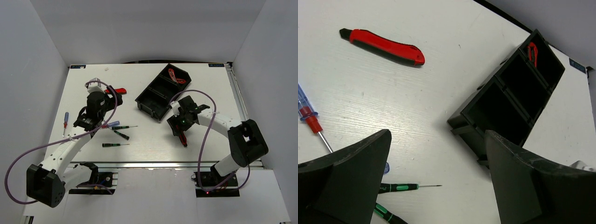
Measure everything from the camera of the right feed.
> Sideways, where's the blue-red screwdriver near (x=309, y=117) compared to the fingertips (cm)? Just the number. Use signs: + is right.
-19.6
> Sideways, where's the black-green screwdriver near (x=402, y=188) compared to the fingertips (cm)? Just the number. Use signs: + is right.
-6.3
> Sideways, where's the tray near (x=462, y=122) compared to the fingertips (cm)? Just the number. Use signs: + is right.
3.9
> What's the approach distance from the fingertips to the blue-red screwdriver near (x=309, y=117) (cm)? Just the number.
8.5
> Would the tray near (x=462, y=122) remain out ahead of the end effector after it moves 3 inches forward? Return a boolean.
true
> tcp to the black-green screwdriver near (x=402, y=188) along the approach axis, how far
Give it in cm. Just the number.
1.6
